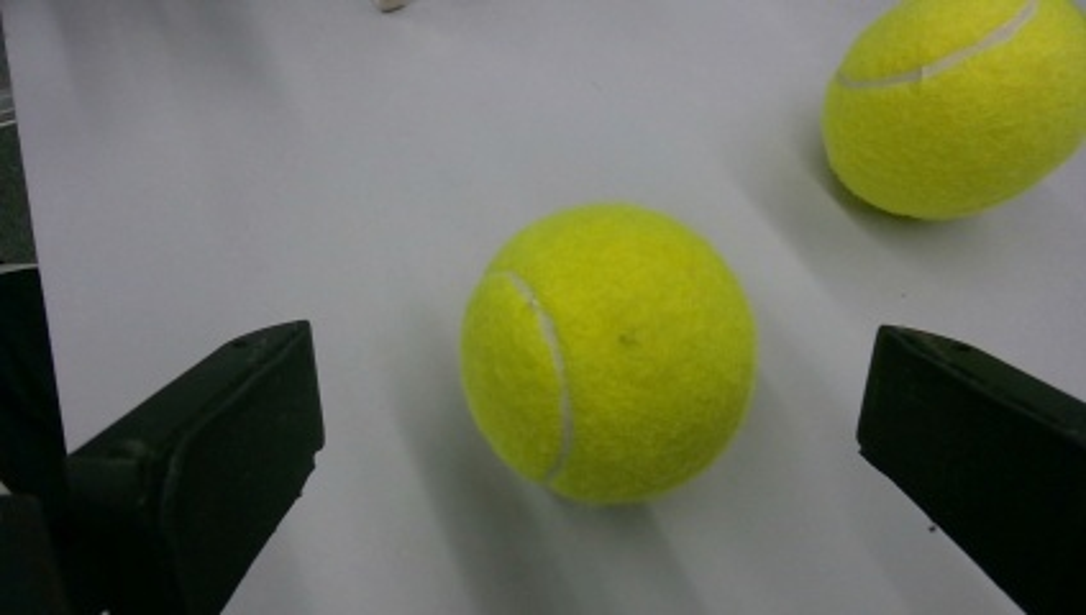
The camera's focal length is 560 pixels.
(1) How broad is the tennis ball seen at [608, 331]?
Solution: 58 mm
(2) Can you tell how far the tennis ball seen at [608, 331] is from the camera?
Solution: 98 mm
